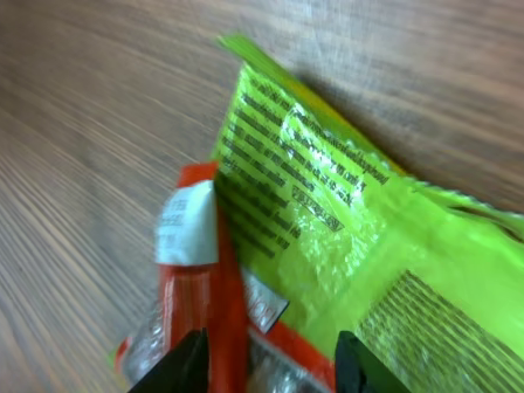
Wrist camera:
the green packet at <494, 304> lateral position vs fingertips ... Right by 2.1 in
